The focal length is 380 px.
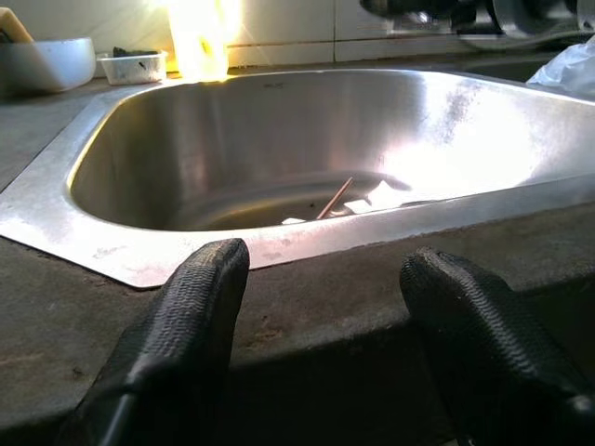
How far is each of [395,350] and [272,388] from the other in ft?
0.113

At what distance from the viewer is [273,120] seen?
0.583 metres

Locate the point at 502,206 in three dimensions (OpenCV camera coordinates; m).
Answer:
(0.082, -0.007, 0.153)

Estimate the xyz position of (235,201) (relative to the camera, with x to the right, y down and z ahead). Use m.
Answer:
(-0.101, -0.034, 0.590)

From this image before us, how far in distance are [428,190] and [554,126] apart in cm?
19.5

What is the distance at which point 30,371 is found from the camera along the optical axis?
89 mm

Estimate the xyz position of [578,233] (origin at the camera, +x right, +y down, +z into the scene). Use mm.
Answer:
(100, 4, 134)

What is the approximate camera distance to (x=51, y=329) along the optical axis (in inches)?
3.98

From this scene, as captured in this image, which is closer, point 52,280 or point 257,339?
point 257,339

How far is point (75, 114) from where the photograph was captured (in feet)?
1.159

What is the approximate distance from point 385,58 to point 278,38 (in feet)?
0.625

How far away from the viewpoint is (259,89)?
561mm

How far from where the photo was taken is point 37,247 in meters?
0.138

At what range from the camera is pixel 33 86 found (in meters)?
0.438

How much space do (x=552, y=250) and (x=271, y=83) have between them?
1.659ft

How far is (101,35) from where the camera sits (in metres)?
0.527

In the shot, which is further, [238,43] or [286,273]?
[238,43]

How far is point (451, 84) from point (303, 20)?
254 mm

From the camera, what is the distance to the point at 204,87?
1.722 ft

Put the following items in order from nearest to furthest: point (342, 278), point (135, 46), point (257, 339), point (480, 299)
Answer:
point (480, 299) → point (257, 339) → point (342, 278) → point (135, 46)

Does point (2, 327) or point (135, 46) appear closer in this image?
point (2, 327)

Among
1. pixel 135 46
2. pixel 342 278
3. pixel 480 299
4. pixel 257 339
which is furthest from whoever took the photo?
pixel 135 46

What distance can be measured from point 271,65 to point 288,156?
0.149 m
